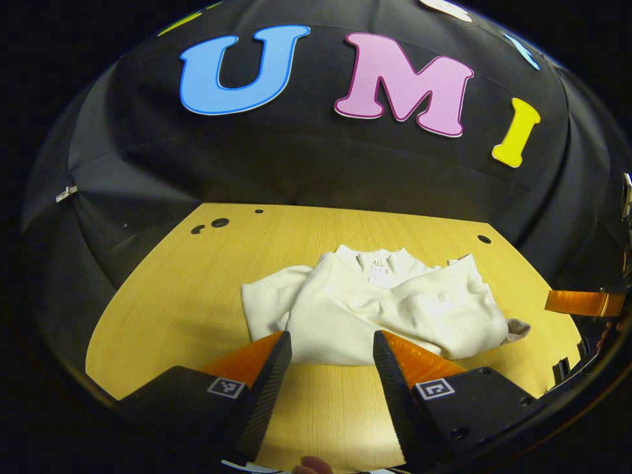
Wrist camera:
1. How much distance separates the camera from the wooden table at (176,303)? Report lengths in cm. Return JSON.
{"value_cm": 32.3}
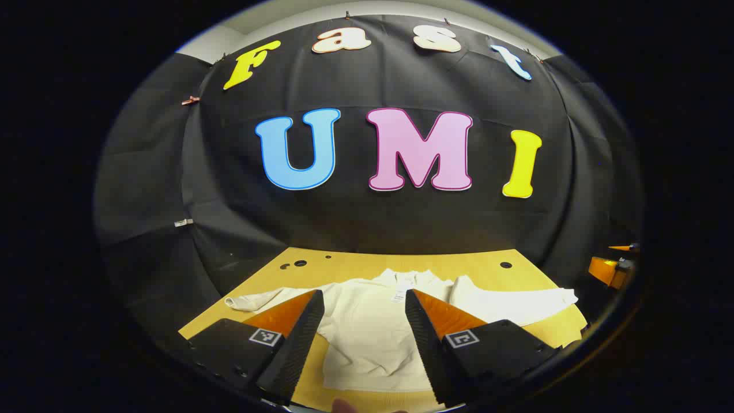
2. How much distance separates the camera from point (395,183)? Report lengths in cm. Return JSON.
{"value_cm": 61.3}
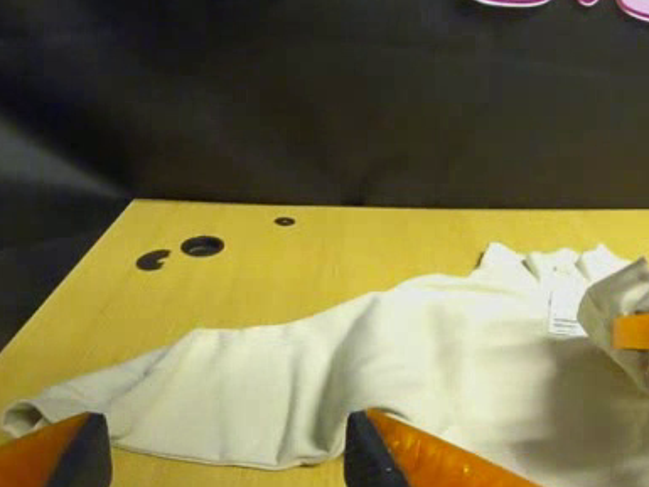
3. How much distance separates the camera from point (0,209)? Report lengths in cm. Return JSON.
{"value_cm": 67.4}
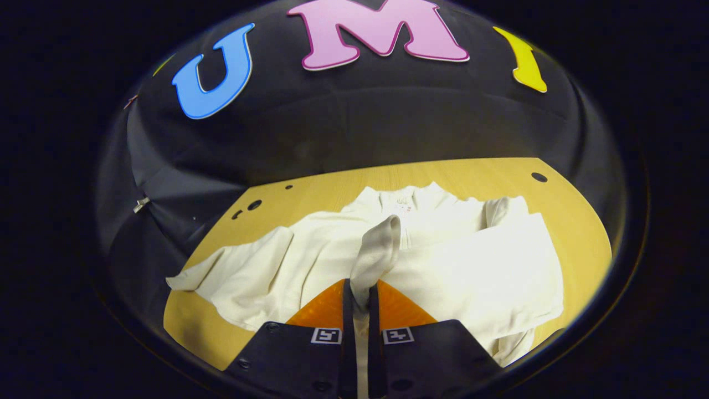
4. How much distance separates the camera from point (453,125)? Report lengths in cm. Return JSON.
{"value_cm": 35.6}
